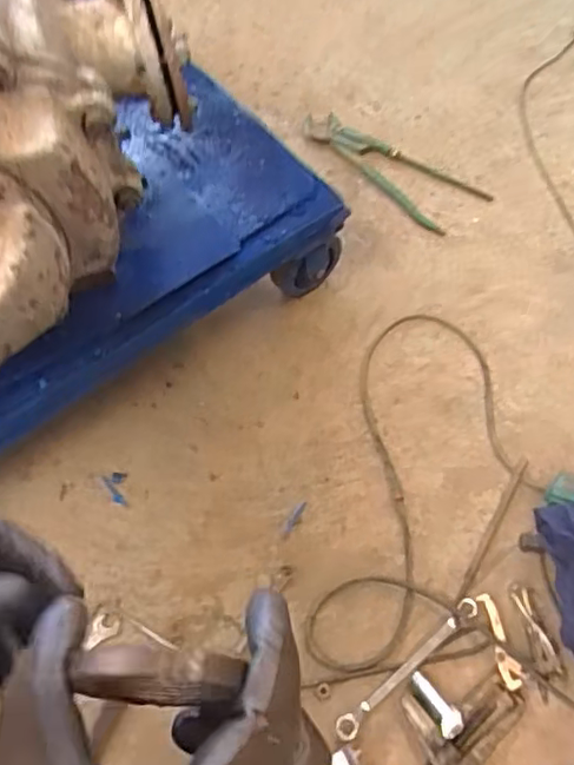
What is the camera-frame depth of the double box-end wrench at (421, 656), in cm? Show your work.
Edge pixels: (474, 601), (337, 739)
Physical size across the view ≈ 26.4 cm
Size in pixels = √((474 - 337)² + (739 - 601)²) = 194 px
Focal length ≈ 670 px
Distance from the camera = focal length × physical size / size in pixels = 670 × 26.4 / 194 = 91.2 cm
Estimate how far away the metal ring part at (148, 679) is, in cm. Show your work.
Edge pixels: (70, 667), (244, 683)
Physical size across the view ≈ 6.6 cm
Size in pixels = √((244 - 70)² + (683 - 667)²) = 175 px
Distance from the camera = focal length × physical size / size in pixels = 670 × 6.6 / 175 = 25.3 cm
